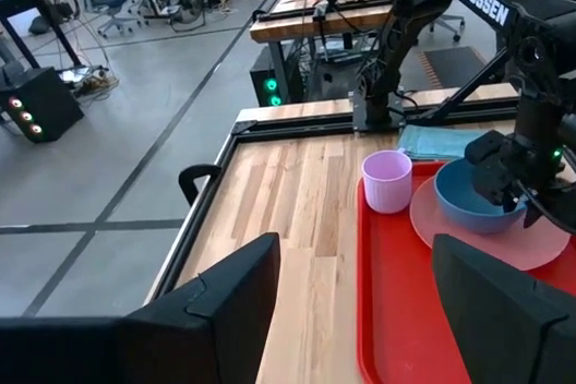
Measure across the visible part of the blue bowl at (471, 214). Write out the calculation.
Actual size ≈ 14.1 cm
Opposite edges: (437, 174), (507, 227)
Apparent size = √((507 − 437)² + (227 − 174)²) = 88 px
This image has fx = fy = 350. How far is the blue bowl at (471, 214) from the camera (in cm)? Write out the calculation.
Depth = focal length × actual size / apparent size = 350 × 14.1 / 88 = 56.1 cm
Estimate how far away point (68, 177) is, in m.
2.48
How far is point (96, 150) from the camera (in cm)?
271.3
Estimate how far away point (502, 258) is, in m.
0.55
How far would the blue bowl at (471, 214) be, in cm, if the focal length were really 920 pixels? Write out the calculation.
Depth = focal length × actual size / apparent size = 920 × 14.1 / 88 = 147.4 cm
